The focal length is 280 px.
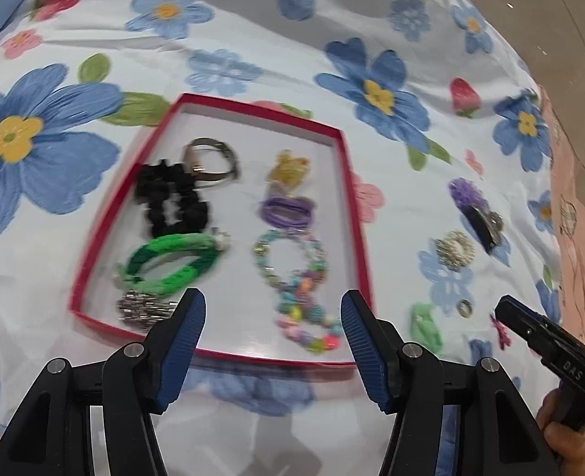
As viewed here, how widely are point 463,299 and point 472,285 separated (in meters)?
0.040

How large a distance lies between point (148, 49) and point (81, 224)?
30.1 centimetres

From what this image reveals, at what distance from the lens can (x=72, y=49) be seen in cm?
25.2

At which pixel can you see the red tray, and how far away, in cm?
(351, 201), 28.4 cm

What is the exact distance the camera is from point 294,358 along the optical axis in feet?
0.639

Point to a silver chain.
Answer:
(142, 309)

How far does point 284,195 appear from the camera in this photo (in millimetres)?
260

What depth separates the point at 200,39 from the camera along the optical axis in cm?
34.7

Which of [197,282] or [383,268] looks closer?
[197,282]

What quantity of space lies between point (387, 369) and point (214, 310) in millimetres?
153

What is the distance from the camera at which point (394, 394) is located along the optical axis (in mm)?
63

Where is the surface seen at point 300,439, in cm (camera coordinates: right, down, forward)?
(0.7, 11.9, 13.6)

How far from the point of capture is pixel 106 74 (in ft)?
0.878

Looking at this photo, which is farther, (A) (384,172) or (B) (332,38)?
(B) (332,38)

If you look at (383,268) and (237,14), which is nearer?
(383,268)

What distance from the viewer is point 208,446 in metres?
0.115

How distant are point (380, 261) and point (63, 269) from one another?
290 millimetres

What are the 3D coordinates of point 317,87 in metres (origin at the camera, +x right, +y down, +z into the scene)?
(0.045, -0.247, 0.418)

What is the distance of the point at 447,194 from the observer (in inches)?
17.21
